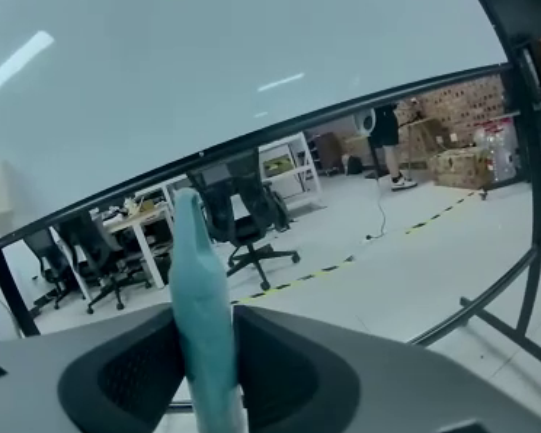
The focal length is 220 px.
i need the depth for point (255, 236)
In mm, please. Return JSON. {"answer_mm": 1439}
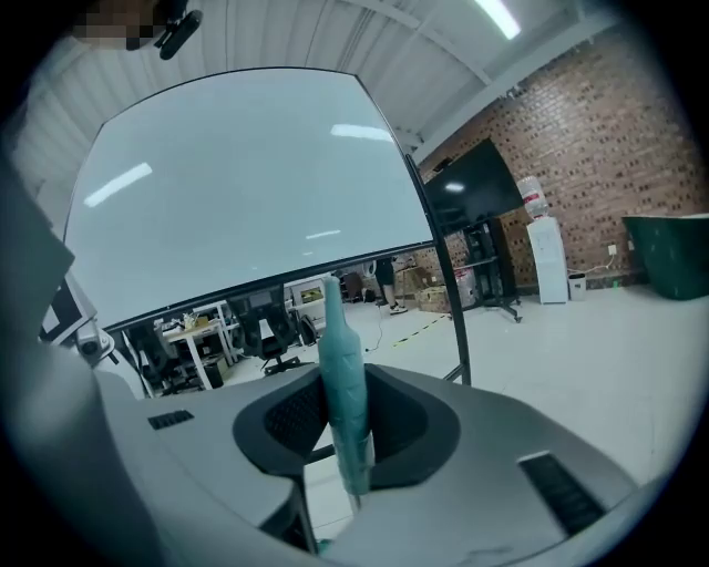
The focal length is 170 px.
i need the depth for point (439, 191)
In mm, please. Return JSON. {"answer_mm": 1669}
